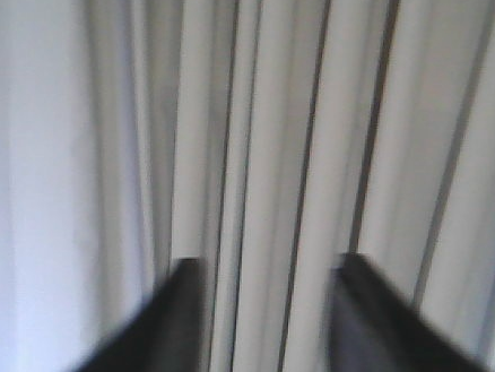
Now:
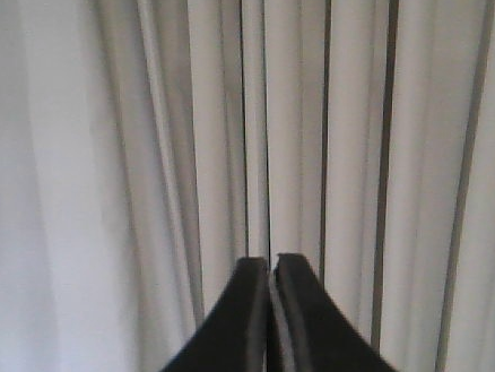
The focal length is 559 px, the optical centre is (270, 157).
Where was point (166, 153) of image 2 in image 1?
[145, 175]
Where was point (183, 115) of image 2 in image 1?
[166, 139]
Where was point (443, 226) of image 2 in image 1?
[411, 271]
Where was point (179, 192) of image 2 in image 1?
[154, 214]
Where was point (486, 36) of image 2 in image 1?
[470, 94]
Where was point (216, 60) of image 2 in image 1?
[204, 89]
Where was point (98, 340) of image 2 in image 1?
[57, 357]
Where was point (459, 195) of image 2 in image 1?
[430, 242]
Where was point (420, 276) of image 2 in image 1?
hidden
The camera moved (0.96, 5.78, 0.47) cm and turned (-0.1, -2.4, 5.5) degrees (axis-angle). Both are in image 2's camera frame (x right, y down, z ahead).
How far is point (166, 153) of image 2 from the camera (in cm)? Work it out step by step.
Same point in image 1: (145, 175)
Lens distortion: small
Corrected for the turn = (145, 175) rotated by (0.1, 2.4, -5.5) degrees = (172, 185)
Shift in y = 185 - 153 = 32 px
Pixels from centre = 185 - 157 = 28 px
Depth = (focal length × move down - pixels from centre × move ahead) / shift = (559 × 5.78 - 28 × 0.47) / 32 = (3231.02 - 13.16) / 32 = 3217.86 / 32 = 100.6 cm
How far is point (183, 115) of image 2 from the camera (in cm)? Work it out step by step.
Same point in image 1: (166, 139)
Lens distortion: small
Corrected for the turn = (166, 139) rotated by (0.1, 2.4, -5.5) degrees = (189, 147)
Shift in y = 147 - 115 = 32 px
Pixels from centre = 147 - 157 = -10 px
Depth = (focal length × move down - pixels from centre × move ahead) / shift = (559 × 5.78 - (-10) × 0.47) / 32 = (3231.02 - (-4.7)) / 32 = 3235.72 / 32 = 101.1 cm
